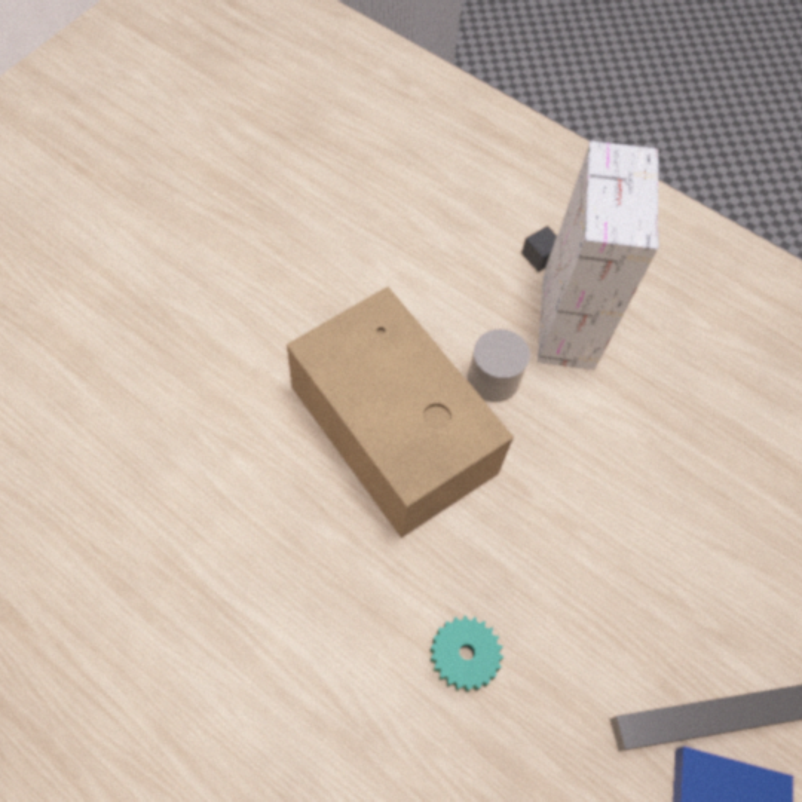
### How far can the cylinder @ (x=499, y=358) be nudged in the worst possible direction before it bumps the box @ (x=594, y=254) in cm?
1.9

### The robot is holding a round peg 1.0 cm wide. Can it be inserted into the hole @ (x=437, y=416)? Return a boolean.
True

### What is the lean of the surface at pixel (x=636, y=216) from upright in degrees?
90

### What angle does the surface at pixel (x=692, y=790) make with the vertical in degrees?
77

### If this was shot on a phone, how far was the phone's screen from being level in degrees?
27

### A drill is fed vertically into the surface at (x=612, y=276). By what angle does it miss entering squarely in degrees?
90

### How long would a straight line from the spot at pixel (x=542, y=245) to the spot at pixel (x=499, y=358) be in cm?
13.6

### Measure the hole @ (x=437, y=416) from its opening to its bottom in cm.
0.6

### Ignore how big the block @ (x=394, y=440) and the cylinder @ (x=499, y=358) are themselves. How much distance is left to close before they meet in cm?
2.8

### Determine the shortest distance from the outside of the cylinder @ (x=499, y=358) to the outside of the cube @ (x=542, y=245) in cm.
9.5

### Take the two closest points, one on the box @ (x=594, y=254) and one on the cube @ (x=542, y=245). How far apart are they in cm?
0.6

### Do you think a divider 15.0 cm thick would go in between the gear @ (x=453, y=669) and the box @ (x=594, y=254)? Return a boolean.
True

